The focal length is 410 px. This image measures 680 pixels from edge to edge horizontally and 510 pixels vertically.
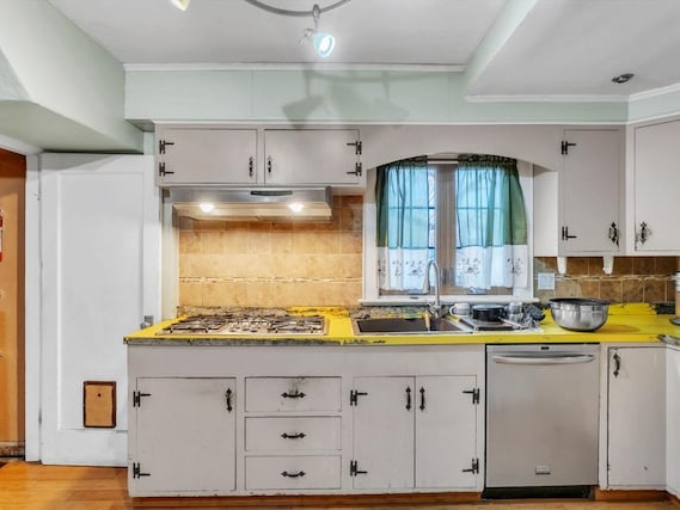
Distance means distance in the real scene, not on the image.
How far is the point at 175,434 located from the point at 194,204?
1.24 metres

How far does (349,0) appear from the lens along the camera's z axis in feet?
5.72

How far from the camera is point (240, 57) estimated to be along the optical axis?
92.8 inches

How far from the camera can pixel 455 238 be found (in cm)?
286

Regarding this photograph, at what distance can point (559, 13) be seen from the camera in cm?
164

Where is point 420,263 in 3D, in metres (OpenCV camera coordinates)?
(0.55, 0.06, 2.83)

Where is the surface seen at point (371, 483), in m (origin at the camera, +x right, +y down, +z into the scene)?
(0.16, 1.20, 2.16)

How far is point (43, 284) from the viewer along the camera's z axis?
8.50ft

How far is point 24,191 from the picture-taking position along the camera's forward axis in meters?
2.74

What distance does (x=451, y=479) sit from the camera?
85.7 inches

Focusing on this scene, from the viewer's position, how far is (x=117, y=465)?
102 inches

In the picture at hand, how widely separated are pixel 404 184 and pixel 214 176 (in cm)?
123

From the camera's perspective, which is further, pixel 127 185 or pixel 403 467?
pixel 127 185

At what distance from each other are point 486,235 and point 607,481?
5.06ft

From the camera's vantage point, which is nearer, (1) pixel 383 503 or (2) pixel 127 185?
(1) pixel 383 503

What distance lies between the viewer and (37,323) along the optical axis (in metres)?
2.60

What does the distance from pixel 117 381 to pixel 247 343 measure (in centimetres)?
109

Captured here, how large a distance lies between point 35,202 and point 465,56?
275 cm

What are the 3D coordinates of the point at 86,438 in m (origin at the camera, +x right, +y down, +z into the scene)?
(-1.58, 1.15, 2.60)

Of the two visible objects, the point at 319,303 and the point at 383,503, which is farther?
the point at 319,303

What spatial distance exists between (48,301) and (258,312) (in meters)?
1.29
